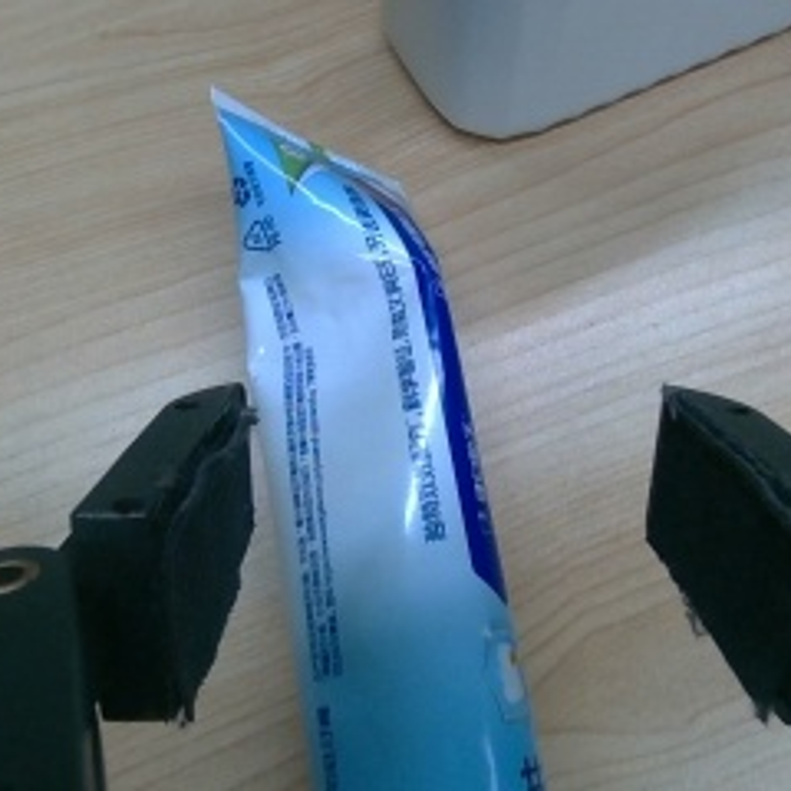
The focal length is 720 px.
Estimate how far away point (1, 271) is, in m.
0.194
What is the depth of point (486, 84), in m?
0.175
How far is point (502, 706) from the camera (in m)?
0.120
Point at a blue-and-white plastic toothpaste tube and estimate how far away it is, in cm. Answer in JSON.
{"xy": [416, 706], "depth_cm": 12.2}
